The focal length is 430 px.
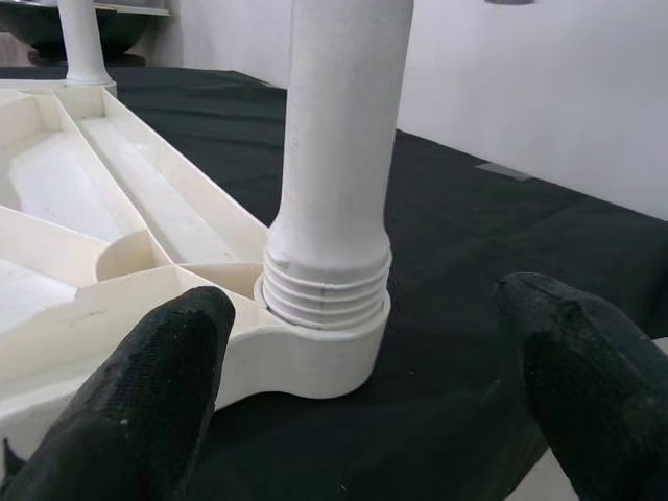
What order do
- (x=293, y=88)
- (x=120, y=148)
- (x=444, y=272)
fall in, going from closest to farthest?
(x=293, y=88) < (x=444, y=272) < (x=120, y=148)

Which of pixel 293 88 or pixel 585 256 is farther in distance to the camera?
pixel 585 256

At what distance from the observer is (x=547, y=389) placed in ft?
0.25

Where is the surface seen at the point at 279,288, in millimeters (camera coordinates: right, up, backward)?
(-24, -15, -175)

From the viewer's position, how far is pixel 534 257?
336 millimetres

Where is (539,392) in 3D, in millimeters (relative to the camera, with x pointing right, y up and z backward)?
(38, -27, -80)

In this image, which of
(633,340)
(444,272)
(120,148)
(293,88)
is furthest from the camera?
(120,148)

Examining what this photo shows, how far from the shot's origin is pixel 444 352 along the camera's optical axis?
0.22 metres

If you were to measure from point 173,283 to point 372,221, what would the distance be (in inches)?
3.70

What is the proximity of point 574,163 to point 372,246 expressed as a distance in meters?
0.41

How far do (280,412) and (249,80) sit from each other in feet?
2.70

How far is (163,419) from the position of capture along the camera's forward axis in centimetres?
6.4

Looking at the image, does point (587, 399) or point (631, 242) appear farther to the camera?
point (631, 242)

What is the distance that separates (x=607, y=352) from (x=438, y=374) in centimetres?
14.9

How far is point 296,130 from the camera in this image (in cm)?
15.3

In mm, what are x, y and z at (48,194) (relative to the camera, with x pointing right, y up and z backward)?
(-225, 44, -326)

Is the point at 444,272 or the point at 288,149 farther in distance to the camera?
the point at 444,272

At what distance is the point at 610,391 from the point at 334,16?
4.92 inches

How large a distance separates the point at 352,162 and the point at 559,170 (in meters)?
0.43

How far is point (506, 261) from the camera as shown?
323 millimetres

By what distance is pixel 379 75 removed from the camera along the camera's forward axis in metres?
0.14

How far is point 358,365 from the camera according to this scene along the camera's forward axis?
7.34 inches

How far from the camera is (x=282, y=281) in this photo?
17.3cm
